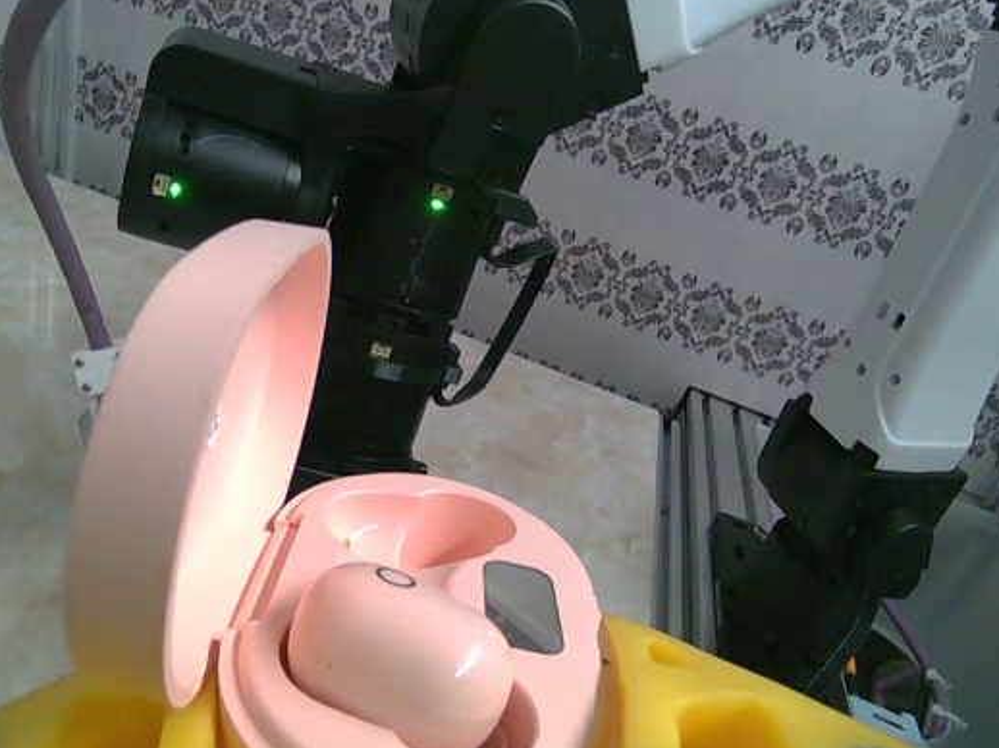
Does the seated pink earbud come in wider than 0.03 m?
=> Nope
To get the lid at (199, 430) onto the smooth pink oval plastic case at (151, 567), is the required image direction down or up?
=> Down
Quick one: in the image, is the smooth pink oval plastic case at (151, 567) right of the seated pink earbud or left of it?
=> Left
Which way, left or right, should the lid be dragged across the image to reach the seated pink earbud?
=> Right
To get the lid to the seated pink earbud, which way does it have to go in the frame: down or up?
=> Down
